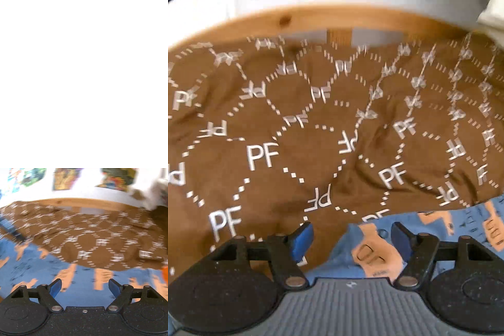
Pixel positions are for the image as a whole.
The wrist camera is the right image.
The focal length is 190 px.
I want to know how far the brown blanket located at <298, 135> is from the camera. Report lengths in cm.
19.4 cm or so.
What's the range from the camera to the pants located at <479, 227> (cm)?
It's roughly 18.3 cm from the lens.
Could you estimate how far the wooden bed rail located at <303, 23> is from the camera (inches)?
It's about 10.2 in away.
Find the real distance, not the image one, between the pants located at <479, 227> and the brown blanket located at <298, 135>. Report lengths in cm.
About 24.5 cm.
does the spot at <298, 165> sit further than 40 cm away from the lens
no
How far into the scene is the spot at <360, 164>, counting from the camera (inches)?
Looks like 8.0 in.
